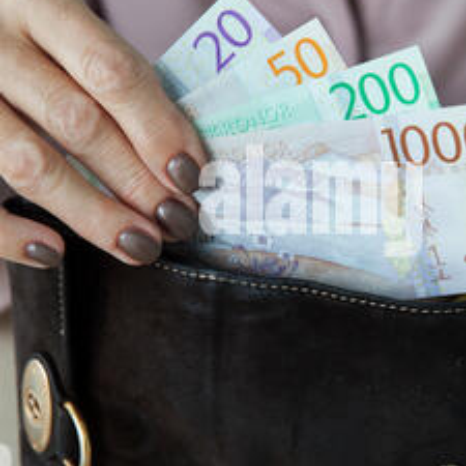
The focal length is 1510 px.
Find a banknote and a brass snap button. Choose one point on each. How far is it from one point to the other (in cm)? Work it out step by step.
Banknote: at (411, 214), depth ~ 51.7 cm
Brass snap button: at (36, 404), depth ~ 55.1 cm
Gap in the image plane ~ 15.1 cm
Depth gap = 55.1 - 51.7 = 3.4 cm
Distance = sqrt(gap in the image plane**2 + depth gap**2) = sqrt(15.1**2 + 3.4**2) = 15.5 cm
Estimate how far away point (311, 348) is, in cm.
51.2
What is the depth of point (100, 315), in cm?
53.7
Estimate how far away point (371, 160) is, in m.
0.520
